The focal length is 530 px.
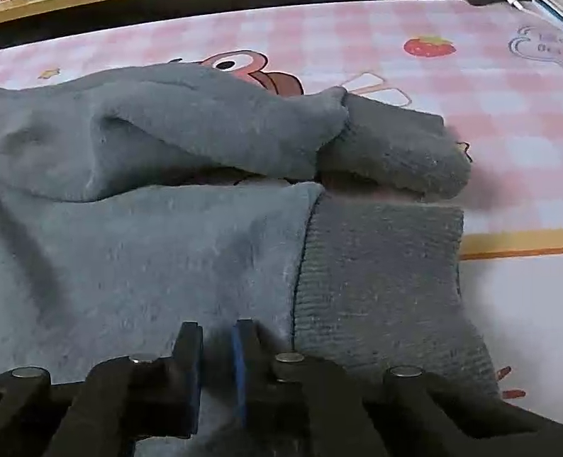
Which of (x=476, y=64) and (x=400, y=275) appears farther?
(x=476, y=64)

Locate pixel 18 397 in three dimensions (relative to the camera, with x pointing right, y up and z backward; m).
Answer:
(-0.041, -0.027, -0.073)

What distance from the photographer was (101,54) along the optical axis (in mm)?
417

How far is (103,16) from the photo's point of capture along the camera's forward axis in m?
0.52

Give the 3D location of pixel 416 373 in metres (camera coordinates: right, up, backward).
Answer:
(0.025, -0.026, -0.090)

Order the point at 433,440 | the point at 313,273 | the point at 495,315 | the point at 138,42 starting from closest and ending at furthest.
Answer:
the point at 433,440, the point at 313,273, the point at 495,315, the point at 138,42

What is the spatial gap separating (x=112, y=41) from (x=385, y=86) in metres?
0.27

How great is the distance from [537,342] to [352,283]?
73mm

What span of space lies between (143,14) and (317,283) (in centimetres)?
46.9

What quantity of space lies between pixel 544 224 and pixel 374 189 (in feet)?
0.25

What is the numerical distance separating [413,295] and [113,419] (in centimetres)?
9.4

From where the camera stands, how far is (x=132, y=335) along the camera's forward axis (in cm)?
14.3

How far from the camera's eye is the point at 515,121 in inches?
10.39

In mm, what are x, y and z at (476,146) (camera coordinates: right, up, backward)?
(99, 40, -251)

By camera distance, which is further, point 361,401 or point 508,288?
point 508,288

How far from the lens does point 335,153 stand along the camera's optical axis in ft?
0.65

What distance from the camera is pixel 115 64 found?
1.291ft

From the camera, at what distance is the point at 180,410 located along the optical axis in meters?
0.09

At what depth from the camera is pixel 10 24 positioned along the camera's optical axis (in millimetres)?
528

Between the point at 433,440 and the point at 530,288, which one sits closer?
the point at 433,440

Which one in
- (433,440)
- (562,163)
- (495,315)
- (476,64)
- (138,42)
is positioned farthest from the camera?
(138,42)

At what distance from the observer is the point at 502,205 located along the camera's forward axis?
21.5 centimetres

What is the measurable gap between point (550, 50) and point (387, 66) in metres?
0.13
